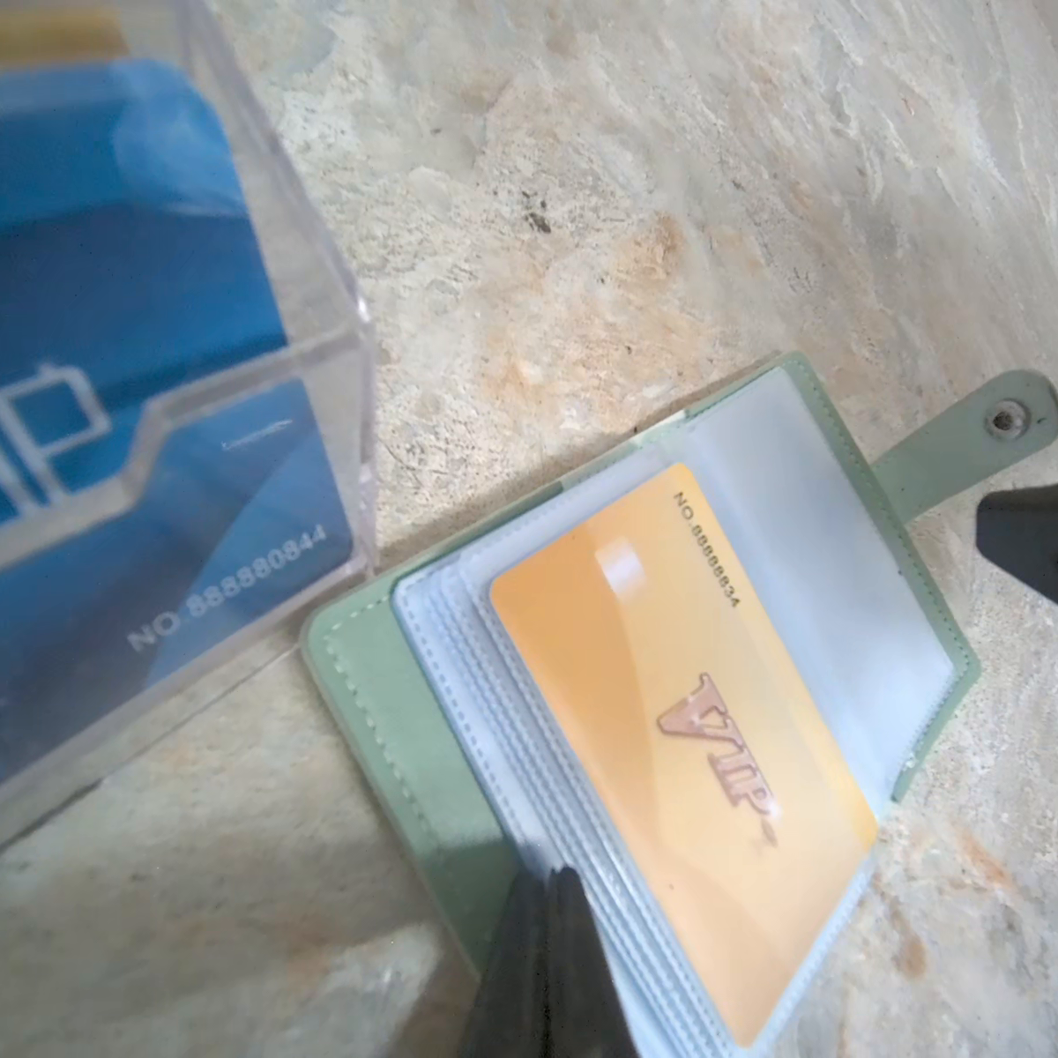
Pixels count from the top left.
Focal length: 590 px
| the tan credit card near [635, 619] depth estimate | 10.9 cm |
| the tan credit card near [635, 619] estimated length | 8.5 cm |
